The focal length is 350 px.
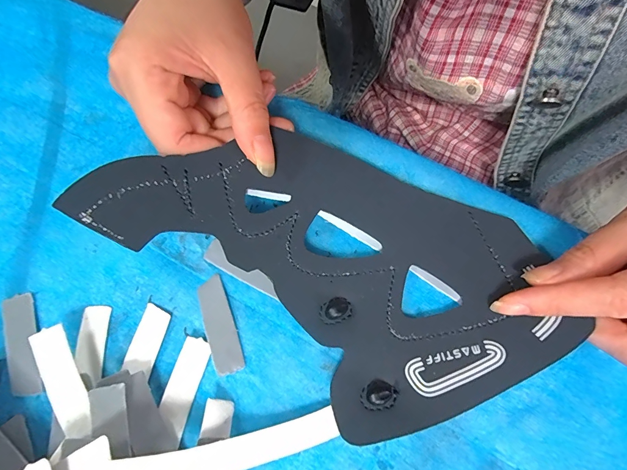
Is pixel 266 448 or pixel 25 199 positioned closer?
pixel 266 448

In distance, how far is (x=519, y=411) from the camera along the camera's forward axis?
0.526 ft

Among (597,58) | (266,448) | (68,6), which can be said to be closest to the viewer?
(266,448)

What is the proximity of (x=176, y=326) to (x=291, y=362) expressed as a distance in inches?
2.33

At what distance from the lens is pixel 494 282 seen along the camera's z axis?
0.581 ft

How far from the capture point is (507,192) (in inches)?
11.28

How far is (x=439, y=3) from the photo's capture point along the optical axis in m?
0.171

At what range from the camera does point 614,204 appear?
324 mm

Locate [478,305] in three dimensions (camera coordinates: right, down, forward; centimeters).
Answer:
(8.3, 3.5, 17.4)

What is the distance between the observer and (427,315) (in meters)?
0.176

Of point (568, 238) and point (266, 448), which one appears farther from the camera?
point (568, 238)

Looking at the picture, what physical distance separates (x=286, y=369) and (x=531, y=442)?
0.371ft

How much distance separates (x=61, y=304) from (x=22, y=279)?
0.024 metres

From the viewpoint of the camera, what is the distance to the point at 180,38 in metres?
0.162

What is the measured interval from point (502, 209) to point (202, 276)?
16.7 cm

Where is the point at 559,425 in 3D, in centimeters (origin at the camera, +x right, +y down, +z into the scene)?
(11.0, 8.5, 15.6)

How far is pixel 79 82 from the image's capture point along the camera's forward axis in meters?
0.223

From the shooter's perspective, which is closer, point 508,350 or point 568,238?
point 508,350

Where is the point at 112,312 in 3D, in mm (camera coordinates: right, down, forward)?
(-98, 38, 172)

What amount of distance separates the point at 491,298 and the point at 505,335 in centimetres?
1.8

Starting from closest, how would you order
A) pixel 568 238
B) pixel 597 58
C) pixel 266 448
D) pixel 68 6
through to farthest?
pixel 266 448
pixel 597 58
pixel 568 238
pixel 68 6

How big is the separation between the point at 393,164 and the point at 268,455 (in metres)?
0.160

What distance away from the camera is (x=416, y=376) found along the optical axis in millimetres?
162
